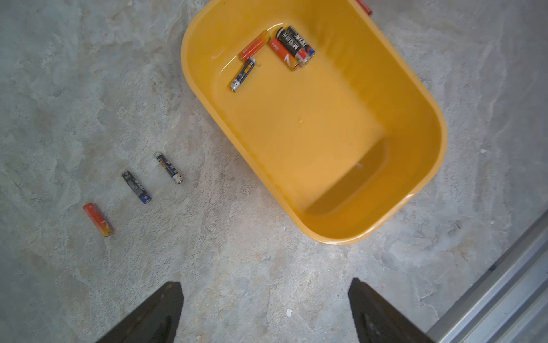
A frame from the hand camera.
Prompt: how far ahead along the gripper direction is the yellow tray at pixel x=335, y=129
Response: Around 17.1 cm forward.

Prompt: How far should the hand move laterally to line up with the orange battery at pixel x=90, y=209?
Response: Roughly 21.0 cm to the left.

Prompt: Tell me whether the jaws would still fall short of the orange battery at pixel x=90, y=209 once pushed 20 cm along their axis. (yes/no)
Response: no

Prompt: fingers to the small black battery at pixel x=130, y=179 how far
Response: roughly 21.5 cm

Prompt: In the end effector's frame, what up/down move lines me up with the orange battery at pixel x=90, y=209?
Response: You'd move 4.5 cm down.

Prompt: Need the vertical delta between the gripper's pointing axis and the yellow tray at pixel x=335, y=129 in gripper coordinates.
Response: Looks like 3.2 cm up.

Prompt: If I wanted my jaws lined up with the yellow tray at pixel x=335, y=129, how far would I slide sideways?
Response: Should be 8.3 cm to the right.

